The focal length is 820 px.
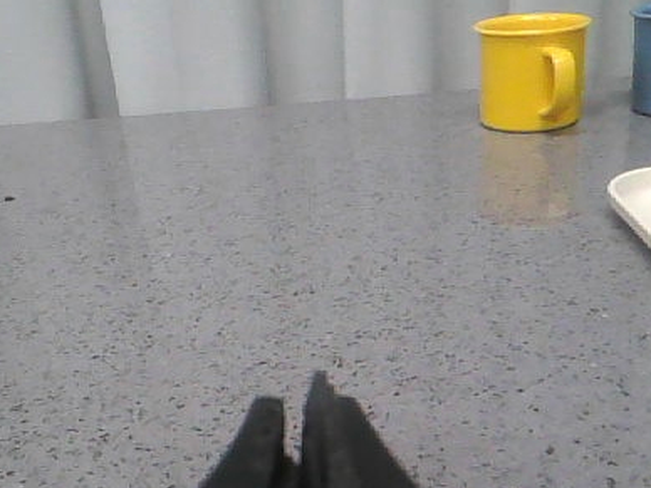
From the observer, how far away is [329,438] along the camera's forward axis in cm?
9.9

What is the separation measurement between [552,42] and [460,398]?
33.1cm

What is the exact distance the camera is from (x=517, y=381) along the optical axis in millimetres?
278

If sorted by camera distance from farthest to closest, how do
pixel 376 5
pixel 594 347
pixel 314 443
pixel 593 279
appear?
1. pixel 376 5
2. pixel 593 279
3. pixel 594 347
4. pixel 314 443

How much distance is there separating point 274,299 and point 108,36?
0.413m

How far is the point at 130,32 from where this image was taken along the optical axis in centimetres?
67.9

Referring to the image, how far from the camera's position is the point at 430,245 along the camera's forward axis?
1.289 ft

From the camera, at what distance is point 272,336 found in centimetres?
32.1

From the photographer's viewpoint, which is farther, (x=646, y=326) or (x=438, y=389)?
(x=646, y=326)

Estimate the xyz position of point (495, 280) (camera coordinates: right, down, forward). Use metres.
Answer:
(0.073, 0.016, 0.352)

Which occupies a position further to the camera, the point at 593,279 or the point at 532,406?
the point at 593,279

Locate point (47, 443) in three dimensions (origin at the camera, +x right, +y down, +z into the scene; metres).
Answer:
(-0.091, 0.065, 0.266)

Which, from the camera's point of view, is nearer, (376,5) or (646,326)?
(646,326)

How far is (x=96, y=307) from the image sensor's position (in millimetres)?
359

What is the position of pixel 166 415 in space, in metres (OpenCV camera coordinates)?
(-0.053, 0.058, 0.275)

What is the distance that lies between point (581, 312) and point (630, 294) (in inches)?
1.04

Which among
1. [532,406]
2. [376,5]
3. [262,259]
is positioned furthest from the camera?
[376,5]

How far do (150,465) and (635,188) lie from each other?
0.950 feet

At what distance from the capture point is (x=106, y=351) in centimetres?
32.0

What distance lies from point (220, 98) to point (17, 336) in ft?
1.315

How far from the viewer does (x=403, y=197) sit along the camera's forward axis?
0.462m

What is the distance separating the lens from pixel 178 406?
11.02 inches

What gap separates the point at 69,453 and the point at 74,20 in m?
0.516
